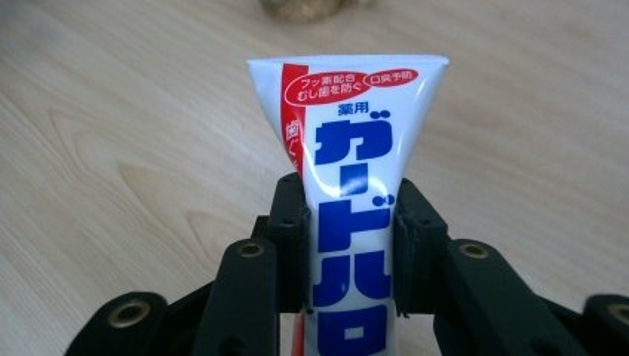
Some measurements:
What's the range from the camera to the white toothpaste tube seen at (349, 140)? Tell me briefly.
Roughly 8.2 centimeters.
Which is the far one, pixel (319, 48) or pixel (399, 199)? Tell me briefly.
I think pixel (319, 48).
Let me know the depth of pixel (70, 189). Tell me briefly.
About 19.1 centimeters from the camera.
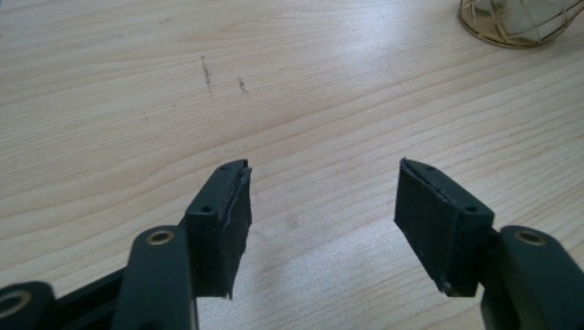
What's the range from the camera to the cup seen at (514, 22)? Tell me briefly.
Roughly 20.3 centimeters.
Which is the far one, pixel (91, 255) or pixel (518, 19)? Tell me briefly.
I think pixel (518, 19).
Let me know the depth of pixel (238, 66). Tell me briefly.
About 20.6 centimeters from the camera.
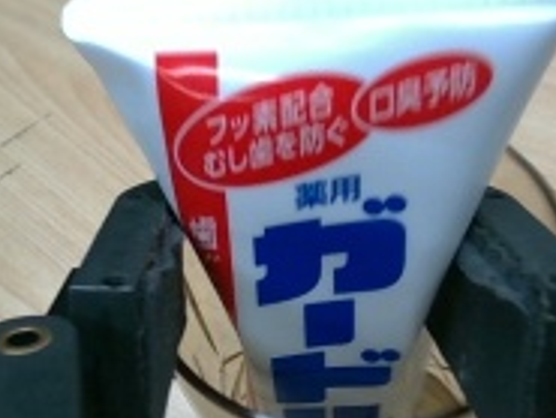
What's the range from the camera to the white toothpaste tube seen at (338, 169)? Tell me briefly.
Roughly 7.2 centimeters.
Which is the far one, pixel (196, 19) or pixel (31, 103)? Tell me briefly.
I think pixel (31, 103).
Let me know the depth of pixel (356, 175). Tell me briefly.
About 7.3 centimeters from the camera.
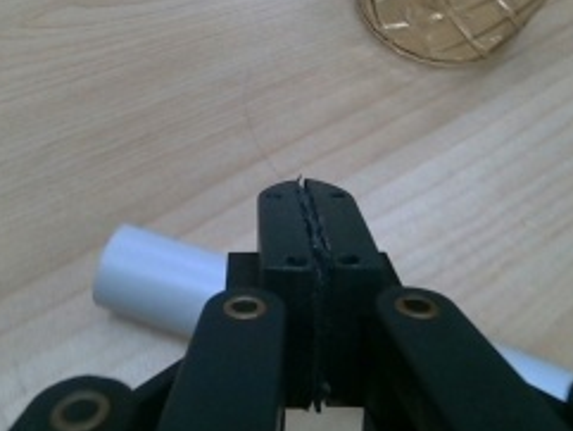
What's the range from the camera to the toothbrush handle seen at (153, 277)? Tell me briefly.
Roughly 14.3 centimeters.
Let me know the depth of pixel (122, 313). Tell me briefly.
About 15.0 centimeters from the camera.
